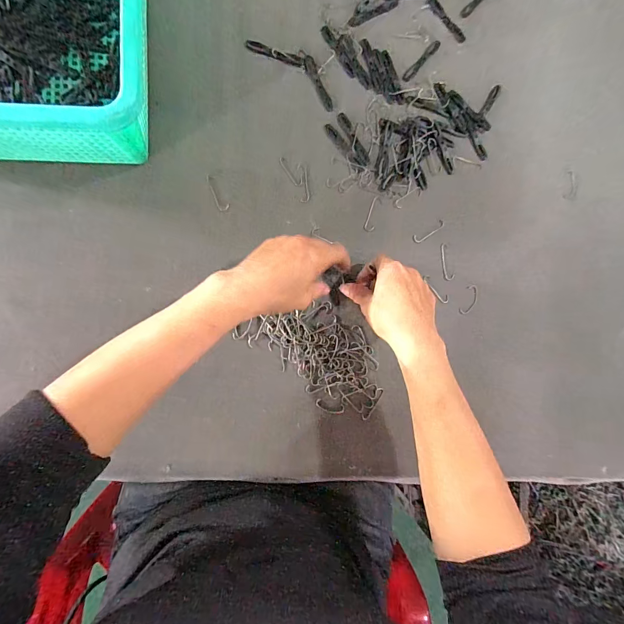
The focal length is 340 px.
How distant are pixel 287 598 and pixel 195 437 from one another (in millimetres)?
174

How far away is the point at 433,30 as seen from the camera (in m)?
0.44

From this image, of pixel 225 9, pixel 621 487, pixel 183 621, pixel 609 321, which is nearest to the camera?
pixel 183 621

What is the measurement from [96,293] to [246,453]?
23.2 centimetres

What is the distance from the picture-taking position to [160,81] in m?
0.38

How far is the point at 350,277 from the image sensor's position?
395 millimetres

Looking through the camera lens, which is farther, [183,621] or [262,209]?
[262,209]

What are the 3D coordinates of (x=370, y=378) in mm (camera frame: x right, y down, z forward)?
(67, 77, 393)

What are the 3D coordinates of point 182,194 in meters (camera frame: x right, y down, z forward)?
(-0.142, -0.129, 0.377)

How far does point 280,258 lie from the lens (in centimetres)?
30.2

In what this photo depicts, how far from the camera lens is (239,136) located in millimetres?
393

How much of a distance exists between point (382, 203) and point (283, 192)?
119 millimetres

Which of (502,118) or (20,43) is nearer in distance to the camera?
(20,43)

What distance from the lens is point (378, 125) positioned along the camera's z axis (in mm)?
416

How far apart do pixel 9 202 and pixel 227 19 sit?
1.040 feet

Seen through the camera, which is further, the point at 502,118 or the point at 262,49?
the point at 502,118

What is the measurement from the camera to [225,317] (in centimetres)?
27.3

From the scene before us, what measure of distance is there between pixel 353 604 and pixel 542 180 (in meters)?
0.53

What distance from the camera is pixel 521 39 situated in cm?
45.7

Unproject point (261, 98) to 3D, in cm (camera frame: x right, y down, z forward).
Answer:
(-5.9, -25.0, 40.0)

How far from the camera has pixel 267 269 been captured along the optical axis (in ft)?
0.97

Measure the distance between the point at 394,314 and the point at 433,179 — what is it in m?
0.21

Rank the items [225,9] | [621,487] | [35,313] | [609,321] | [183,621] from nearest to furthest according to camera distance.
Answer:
[183,621] < [35,313] < [225,9] < [609,321] < [621,487]
